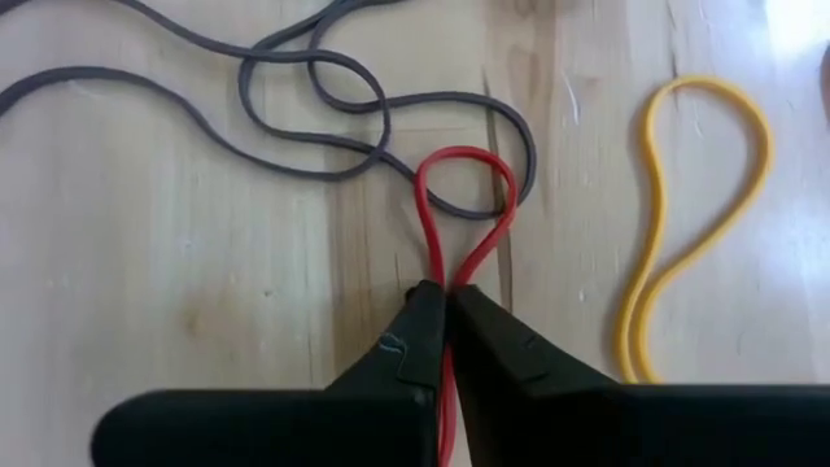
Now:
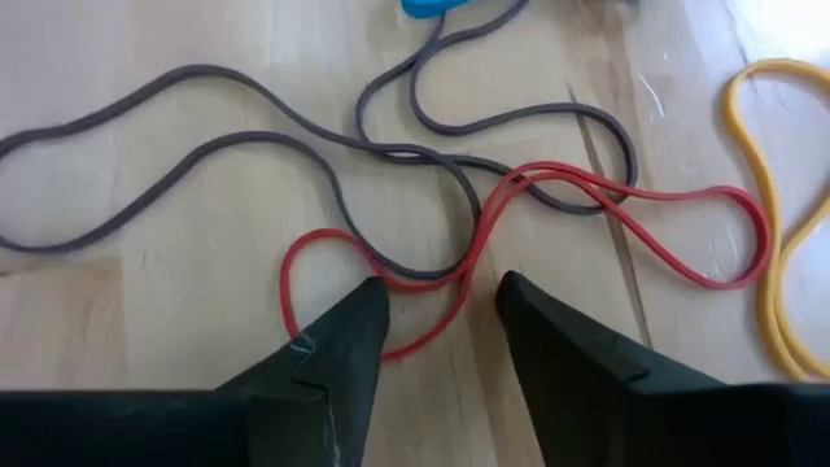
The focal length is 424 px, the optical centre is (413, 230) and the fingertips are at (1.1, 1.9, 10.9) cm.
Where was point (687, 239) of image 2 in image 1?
[572, 257]
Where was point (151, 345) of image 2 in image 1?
out of view
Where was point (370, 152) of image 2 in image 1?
[253, 121]
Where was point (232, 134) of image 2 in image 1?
[76, 66]
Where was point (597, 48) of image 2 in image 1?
[523, 36]
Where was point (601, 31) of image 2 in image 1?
[531, 16]
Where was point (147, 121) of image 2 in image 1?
out of view
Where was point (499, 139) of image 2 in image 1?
[400, 123]
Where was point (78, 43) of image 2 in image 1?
out of view
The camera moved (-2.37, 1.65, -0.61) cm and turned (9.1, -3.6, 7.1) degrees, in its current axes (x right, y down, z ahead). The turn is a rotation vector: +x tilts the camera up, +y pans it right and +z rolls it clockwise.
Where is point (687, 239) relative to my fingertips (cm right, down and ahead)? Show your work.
In image 1: (572, 257)
Lens distortion: small
With the camera's turn undone = (572, 257) rotated by (-9.1, 3.6, -7.1) degrees = (613, 305)
Disparity in x = 613 - 687 = -74 px
Pixels from centre = 613 - 413 = 200 px
Depth = (focal length * move right - pixels from centre * move ahead) / disparity = (424 * (-2.37) - 200 * (-0.61)) / (-74) = (-1004.88 - (-122)) / (-74) = -882.88 / (-74) = 11.9 cm
Right of the camera = (x - centre x) * depth / focal length = (687 - 413) * 11.9 / 424 = 7.7 cm
Down from the camera = (y - centre y) * depth / focal length = (239 - 230) * 11.9 / 424 = 0.3 cm
From the fingertips = (right, down, depth) - fingertips = (7.7, 0.3, 11.9) - (1.1, 1.9, 10.9) = (6.6, -1.6, 1.0) cm
Between the fingers? no
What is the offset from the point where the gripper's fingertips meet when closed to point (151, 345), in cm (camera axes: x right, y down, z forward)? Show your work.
In image 1: out of view, so can't triangulate
Estimated depth ≈ 10.8 cm
Right of the camera = (x - centre x) * depth / focal length = (151 - 413) * 10.8 / 424 = -6.7 cm
Down from the camera = (y - centre y) * depth / focal length = (345 - 230) * 10.8 / 424 = 2.9 cm
From the fingertips = (right, down, depth) - fingertips = (-6.7, 2.9, 10.8) - (1.1, 1.9, 10.9) = (-7.8, 1.0, -0.1) cm
Between the fingers? no
